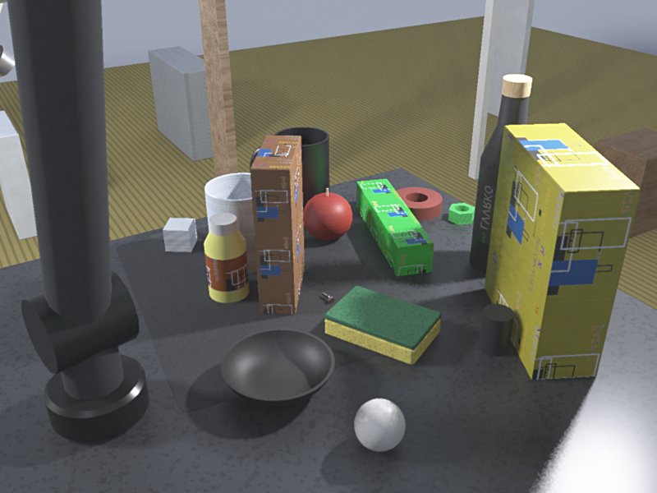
From the camera's viewpoint, is the box at (558, 246) closer in than pixel (394, 195)? Yes or no?
Yes
which one closer to camera, pixel (562, 343) or the nut at (461, 214)?
Pixel (562, 343)
What is the direct line distance between the box at (558, 246) and the nut at (461, 214)?
Approx. 350 mm
Of the two, pixel (221, 450) and pixel (504, 302), which is closest to the camera?
Pixel (221, 450)
